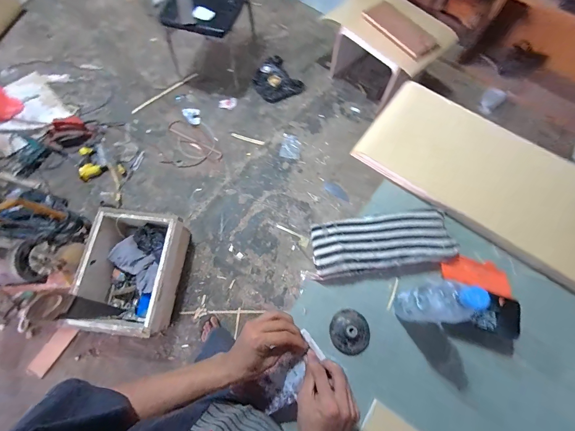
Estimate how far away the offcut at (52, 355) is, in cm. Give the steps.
Edge pixels: (71, 327), (32, 375)
Actual span ≈ 29.3 cm
Apparent span = √((71 - 32)² + (375 - 327)²) = 62 px
Focal length ≈ 270 px
Distance from the camera = focal length · actual span / apparent span = 270 · 29.3 / 62 = 127.6 cm
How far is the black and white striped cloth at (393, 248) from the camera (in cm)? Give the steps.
Edge pixels: (312, 261), (455, 240)
Actual span ≈ 32.8 cm
Apparent span = √((455 - 312)² + (261 - 240)²) = 145 px
Distance from the camera = focal length · actual span / apparent span = 270 · 32.8 / 145 = 61.1 cm
